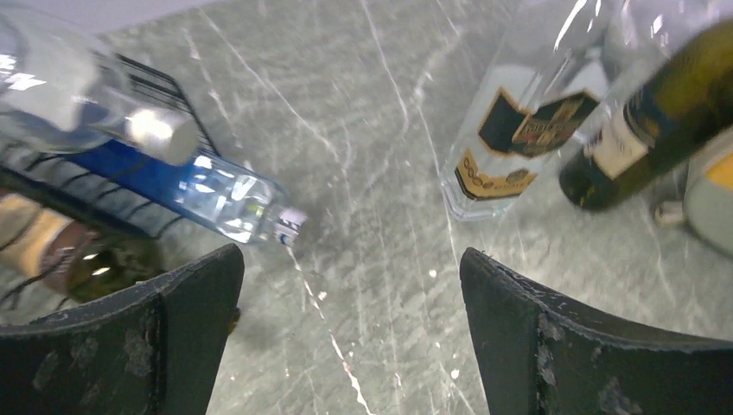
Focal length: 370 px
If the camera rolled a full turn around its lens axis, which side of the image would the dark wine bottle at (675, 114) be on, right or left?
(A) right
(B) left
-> (A) right
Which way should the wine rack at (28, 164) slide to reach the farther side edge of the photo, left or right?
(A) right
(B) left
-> (A) right
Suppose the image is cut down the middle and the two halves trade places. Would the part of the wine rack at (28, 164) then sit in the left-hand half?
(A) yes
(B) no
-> (B) no
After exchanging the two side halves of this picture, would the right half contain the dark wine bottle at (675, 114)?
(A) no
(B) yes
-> (A) no
